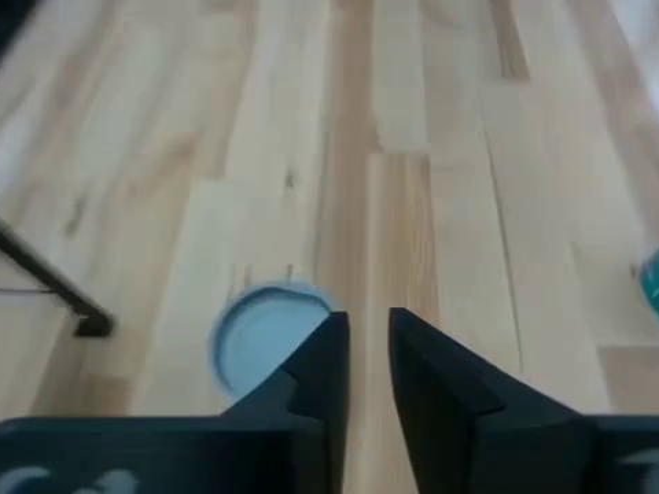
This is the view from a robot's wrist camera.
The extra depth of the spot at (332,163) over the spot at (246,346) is 3.8 inches.
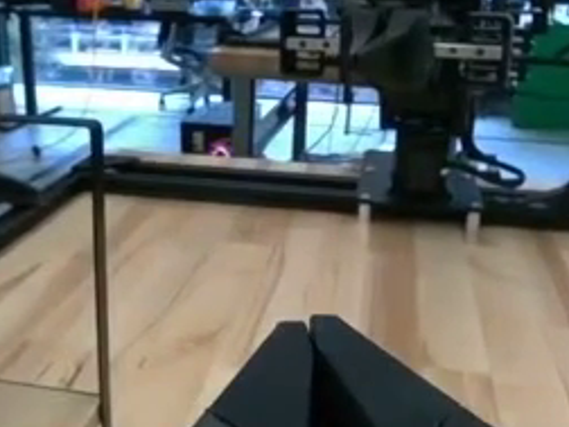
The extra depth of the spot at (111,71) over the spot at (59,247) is 139.9 inches.
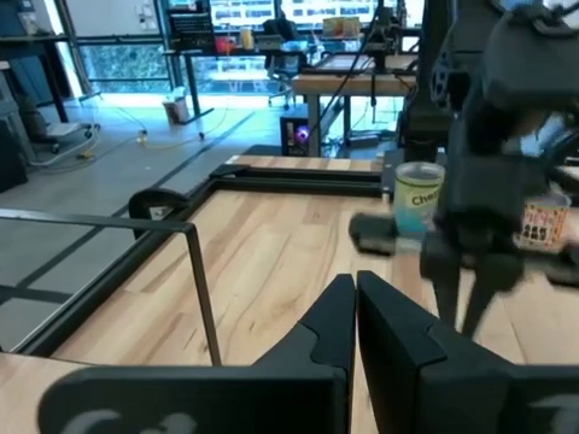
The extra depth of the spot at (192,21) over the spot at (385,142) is 24.9 inches.
